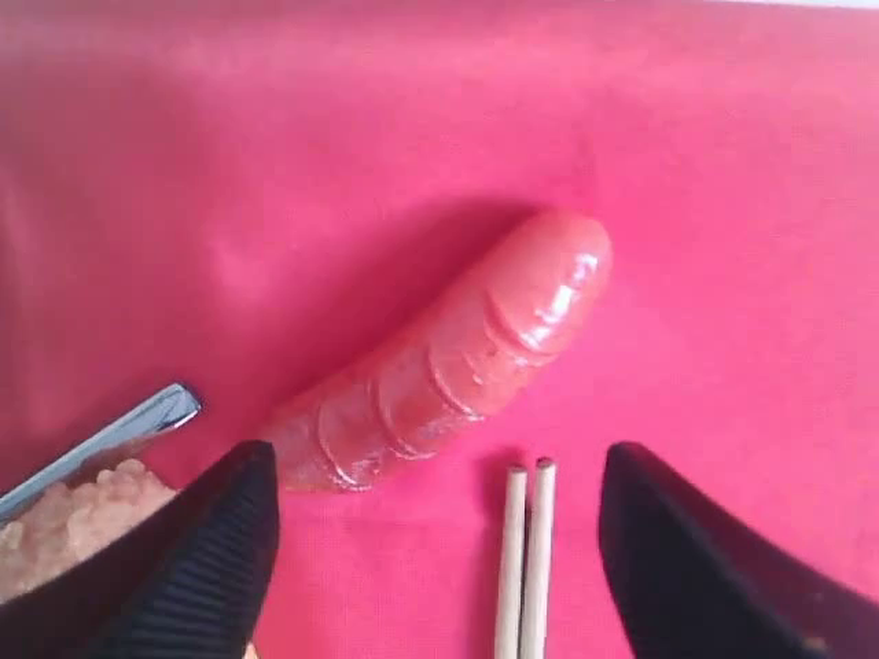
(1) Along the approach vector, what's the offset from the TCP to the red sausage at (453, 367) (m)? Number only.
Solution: 0.026
